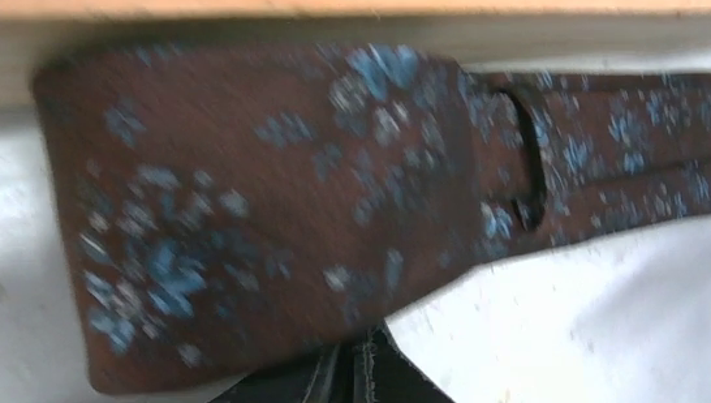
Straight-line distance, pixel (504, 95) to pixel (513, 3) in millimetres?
59 millimeters
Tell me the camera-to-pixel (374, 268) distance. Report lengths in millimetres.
96 millimeters
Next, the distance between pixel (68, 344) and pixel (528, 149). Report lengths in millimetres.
148 millimeters
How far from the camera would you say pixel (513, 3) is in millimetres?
132 millimeters
